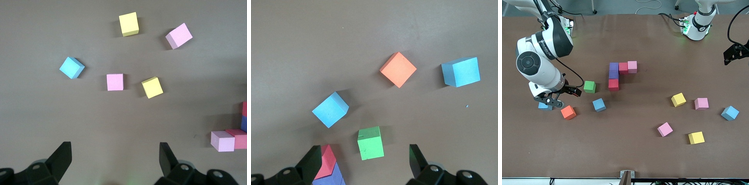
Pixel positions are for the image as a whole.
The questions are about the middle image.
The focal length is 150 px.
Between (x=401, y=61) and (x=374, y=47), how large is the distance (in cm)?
9.3

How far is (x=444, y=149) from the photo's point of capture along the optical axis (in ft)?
1.524

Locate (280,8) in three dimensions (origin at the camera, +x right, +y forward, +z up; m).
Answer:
(-0.234, 0.365, 0.209)

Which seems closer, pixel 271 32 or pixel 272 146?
pixel 271 32

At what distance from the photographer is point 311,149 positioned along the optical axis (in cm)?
13.7

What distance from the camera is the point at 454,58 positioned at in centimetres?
40.5

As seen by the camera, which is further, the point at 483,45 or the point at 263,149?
the point at 263,149

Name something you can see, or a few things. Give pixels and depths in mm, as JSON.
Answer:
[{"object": "green cube", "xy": [370, 143], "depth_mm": 384}]

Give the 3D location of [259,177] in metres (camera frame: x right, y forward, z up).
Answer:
(-0.075, 0.097, -0.055)

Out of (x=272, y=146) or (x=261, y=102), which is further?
(x=272, y=146)

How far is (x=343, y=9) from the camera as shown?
0.371m

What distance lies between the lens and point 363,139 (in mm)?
382

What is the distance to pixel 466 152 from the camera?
18.50 inches

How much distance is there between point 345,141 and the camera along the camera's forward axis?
44.6 cm

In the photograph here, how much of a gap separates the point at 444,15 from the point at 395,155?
41.9cm

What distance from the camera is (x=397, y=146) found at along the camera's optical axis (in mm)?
457

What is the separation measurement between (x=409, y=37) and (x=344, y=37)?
6.70 inches

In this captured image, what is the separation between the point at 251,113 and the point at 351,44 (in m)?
0.344
